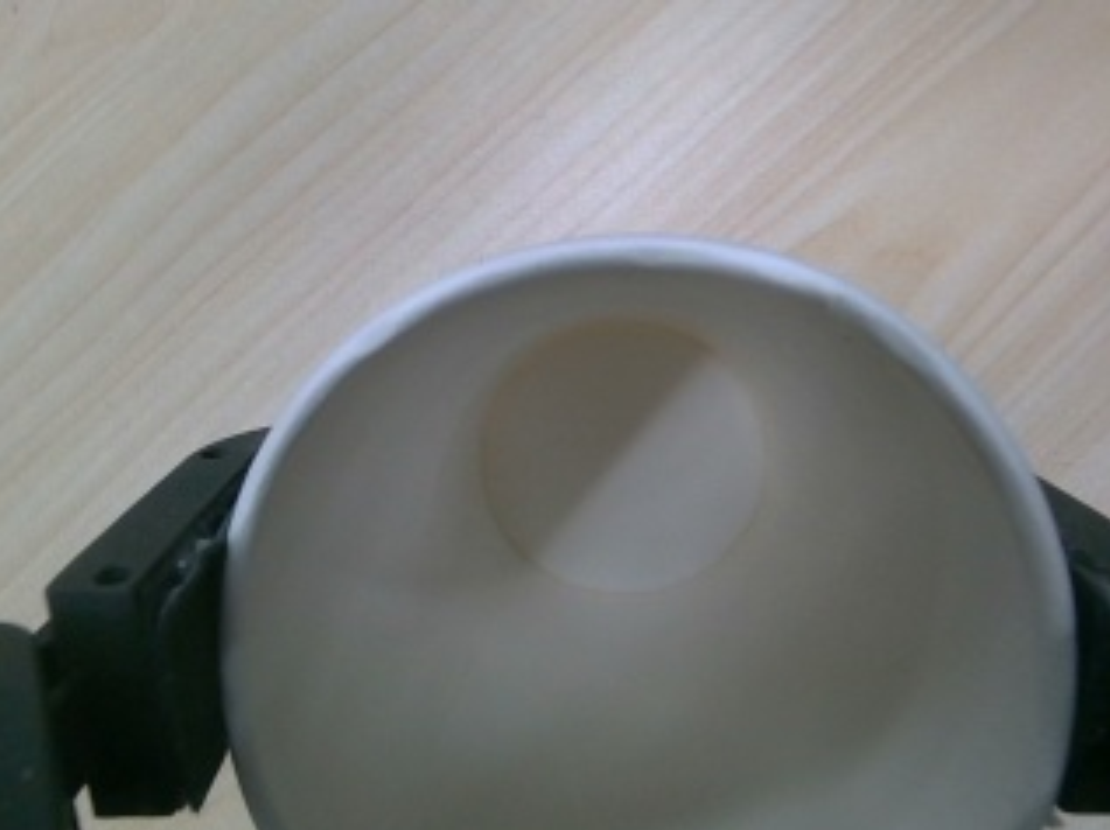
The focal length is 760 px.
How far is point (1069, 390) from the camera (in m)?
0.16
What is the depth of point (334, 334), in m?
0.17
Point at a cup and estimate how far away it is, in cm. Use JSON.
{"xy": [649, 586], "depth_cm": 15.5}
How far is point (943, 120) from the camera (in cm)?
16.2
